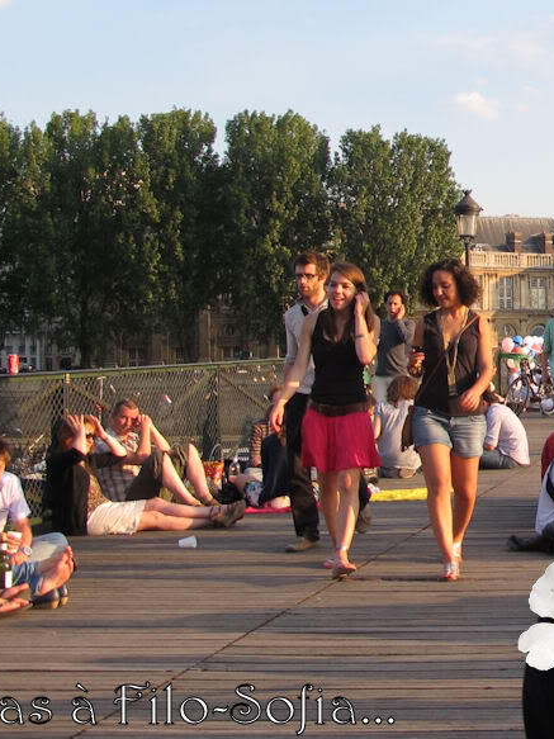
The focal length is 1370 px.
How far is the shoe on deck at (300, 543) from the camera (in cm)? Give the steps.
Opposite edges: (288, 544), (317, 544)
Physical size ≈ 20.3 cm
Apparent size = 317 - 288 = 29 px
Depth = focal length × physical size / apparent size = 1370 × 20.3 / 29 = 959.0 cm
